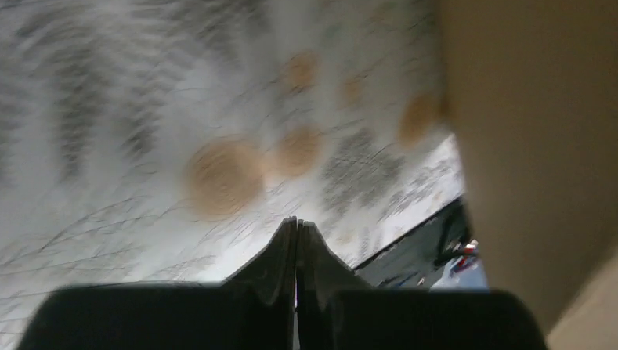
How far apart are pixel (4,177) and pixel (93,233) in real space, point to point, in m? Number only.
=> 0.033
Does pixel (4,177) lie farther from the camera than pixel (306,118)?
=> no
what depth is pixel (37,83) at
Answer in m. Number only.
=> 0.093
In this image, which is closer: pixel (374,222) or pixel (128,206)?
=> pixel (128,206)
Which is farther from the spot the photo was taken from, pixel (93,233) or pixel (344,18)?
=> pixel (344,18)
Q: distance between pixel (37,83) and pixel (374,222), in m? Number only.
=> 0.220
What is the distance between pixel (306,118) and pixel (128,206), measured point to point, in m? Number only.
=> 0.089
